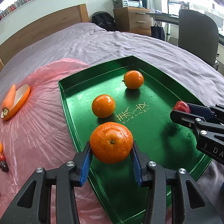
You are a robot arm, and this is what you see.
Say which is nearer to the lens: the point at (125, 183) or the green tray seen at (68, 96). point at (125, 183)
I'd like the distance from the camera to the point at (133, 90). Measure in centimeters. 22.0
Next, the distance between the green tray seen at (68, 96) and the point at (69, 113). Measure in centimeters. 6.0
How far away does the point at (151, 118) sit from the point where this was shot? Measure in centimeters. 17.2
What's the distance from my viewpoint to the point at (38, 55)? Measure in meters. 0.618
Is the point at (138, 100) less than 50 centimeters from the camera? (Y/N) Y
